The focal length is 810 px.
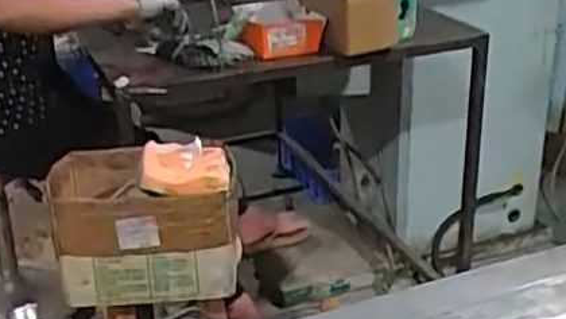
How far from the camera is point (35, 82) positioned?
1.765m

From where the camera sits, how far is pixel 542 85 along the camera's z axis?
256.1 centimetres

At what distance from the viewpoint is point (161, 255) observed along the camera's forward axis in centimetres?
123.1

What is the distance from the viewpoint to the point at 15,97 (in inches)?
70.41

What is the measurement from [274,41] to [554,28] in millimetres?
1165

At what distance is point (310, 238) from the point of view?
2534 millimetres

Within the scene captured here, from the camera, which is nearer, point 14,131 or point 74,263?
point 74,263

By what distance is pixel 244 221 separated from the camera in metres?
2.503

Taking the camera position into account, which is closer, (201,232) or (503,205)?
(201,232)

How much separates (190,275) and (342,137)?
1.339m

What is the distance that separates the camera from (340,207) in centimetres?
268.6

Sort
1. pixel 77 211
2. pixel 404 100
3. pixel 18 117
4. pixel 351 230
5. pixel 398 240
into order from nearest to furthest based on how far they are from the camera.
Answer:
pixel 77 211, pixel 18 117, pixel 404 100, pixel 398 240, pixel 351 230

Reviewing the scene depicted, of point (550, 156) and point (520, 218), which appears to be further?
point (550, 156)

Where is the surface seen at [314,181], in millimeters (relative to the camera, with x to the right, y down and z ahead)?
(115, 78, 2948)

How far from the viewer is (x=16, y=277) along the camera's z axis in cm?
214.1

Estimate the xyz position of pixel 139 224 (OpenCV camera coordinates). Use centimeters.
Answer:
(-21.6, 9.7, 121.3)

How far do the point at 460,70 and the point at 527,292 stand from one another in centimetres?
116.8

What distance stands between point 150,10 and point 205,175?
0.554 metres

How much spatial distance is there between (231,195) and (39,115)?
78.0cm

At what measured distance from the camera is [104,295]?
1.267m

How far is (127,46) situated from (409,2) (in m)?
0.608

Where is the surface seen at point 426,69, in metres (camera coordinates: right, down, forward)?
(0.326, -0.205, 1.846)

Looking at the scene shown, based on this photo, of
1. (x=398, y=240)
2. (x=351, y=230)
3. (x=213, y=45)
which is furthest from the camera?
(x=351, y=230)
